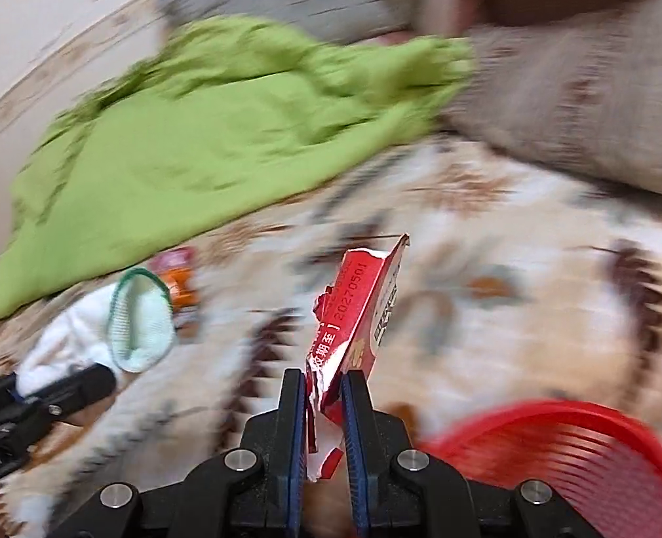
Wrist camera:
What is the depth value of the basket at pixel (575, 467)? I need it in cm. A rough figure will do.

21cm

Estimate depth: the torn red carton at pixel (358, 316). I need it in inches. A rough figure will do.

5in

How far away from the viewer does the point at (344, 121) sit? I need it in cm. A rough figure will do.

72cm

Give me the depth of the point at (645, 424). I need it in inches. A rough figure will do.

8in

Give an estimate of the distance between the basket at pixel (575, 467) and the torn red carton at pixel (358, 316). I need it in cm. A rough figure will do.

21cm

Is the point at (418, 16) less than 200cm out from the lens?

Yep

